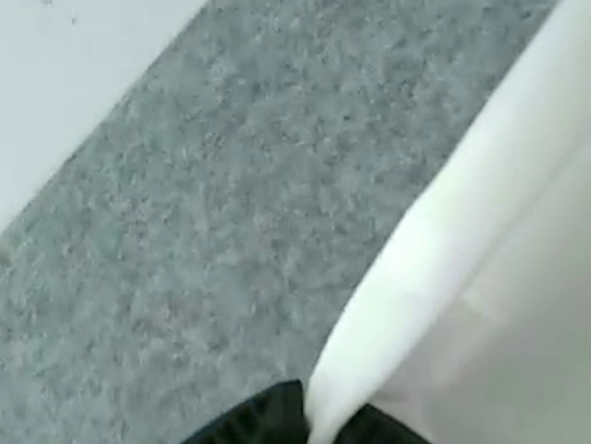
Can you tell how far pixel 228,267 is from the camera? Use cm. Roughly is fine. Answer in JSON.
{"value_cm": 21}

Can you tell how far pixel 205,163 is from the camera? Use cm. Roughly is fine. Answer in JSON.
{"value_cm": 23}

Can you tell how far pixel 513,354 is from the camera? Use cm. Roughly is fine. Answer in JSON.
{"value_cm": 15}

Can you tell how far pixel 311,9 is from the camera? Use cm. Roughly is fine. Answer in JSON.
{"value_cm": 23}

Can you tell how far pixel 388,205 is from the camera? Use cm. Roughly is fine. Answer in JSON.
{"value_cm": 19}

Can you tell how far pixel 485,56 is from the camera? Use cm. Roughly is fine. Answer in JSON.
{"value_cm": 19}

